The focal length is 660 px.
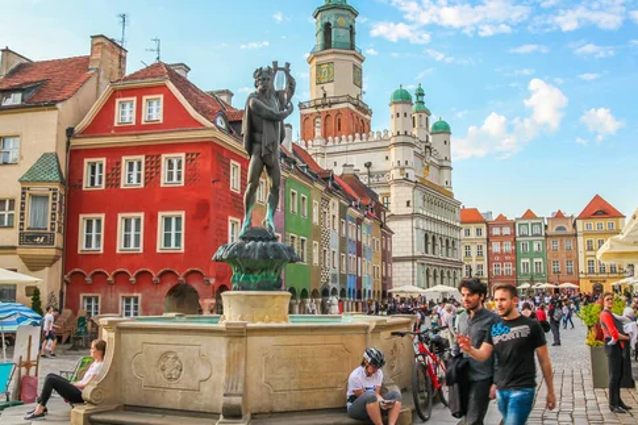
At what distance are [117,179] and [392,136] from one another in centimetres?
5366

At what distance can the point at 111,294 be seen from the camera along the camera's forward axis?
27968 millimetres

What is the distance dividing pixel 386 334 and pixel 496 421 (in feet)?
6.32

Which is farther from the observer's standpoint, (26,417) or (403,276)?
(403,276)

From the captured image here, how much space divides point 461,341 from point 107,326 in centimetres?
476

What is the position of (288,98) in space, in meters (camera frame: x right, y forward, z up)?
(-0.56, 12.18, 2.10)

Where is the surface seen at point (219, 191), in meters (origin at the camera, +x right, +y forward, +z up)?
(-4.17, 27.75, 0.88)

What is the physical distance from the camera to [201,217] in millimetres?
27300

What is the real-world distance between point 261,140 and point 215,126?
16308mm

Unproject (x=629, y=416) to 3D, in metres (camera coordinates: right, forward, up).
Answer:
(4.48, 9.50, -2.94)

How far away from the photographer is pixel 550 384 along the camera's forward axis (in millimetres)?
5456

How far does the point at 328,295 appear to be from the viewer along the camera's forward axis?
139ft

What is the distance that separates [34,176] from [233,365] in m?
23.2

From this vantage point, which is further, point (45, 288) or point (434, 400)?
point (45, 288)

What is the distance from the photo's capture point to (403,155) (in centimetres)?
7736

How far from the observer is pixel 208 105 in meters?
29.9

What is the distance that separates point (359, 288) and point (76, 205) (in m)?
26.3

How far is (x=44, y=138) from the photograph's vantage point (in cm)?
2832

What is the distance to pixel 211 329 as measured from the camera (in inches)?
297

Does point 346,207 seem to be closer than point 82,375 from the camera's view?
No

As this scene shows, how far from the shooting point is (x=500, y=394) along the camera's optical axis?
5.52m

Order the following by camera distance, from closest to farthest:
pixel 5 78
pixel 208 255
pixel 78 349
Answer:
1. pixel 78 349
2. pixel 208 255
3. pixel 5 78

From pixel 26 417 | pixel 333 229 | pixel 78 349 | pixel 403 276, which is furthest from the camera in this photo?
pixel 403 276
